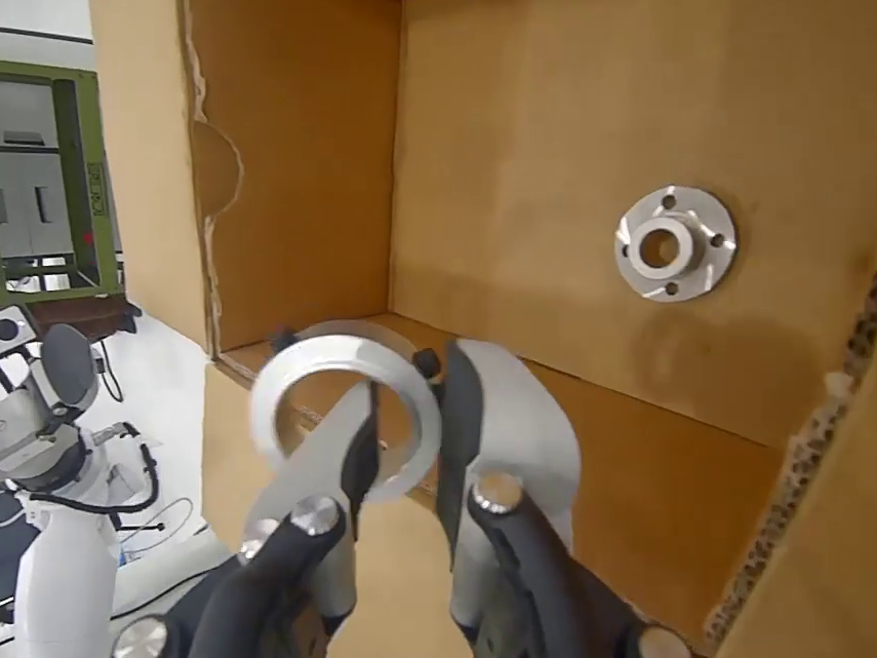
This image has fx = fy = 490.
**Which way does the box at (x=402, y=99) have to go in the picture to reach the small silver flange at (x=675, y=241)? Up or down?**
down

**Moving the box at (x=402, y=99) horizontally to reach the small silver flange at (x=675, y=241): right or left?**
right

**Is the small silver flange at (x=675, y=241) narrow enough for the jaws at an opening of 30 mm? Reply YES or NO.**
NO

